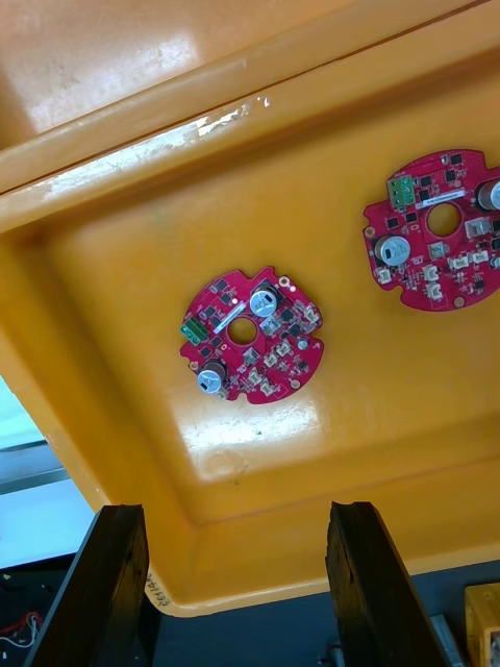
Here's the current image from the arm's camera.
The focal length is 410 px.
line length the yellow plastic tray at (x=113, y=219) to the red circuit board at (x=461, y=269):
21 cm
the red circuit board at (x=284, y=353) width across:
9 cm
